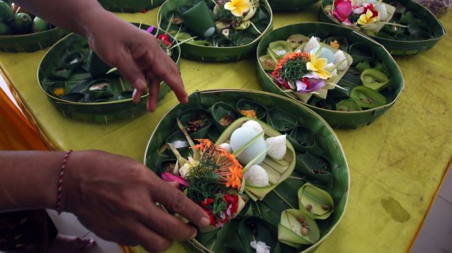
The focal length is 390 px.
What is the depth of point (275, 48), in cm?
67.9
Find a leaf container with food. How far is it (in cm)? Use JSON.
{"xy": [330, 71], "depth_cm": 61.0}
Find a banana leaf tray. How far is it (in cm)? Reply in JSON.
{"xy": [347, 81], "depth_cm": 64.9}
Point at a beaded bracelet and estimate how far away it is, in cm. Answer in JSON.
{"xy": [61, 181], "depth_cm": 33.3}
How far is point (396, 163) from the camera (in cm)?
56.7
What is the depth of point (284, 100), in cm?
56.6
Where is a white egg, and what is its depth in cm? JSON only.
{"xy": [252, 148], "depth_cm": 48.7}
